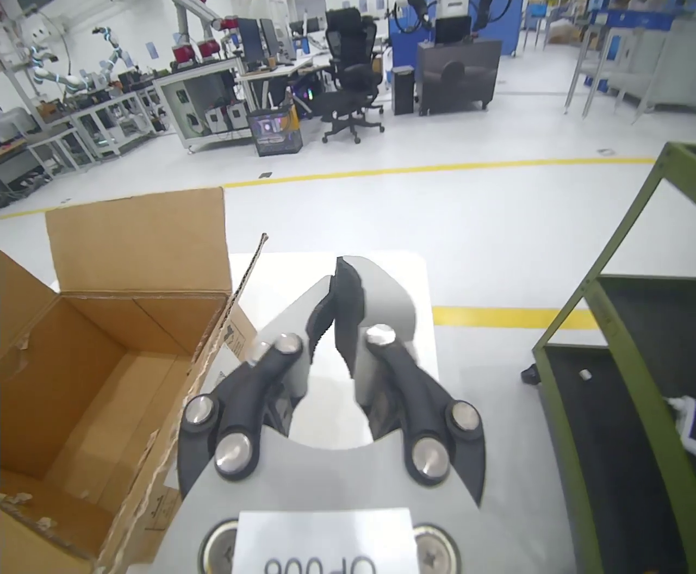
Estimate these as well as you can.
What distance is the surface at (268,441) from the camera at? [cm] Roughly 6.2cm
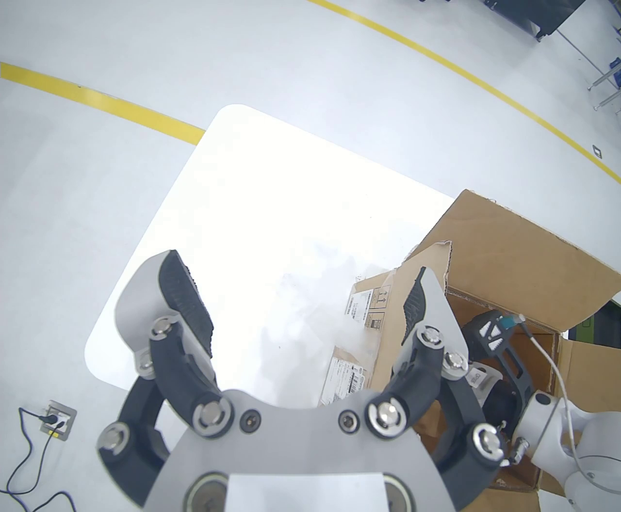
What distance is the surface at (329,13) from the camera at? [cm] Roughly 154.1cm
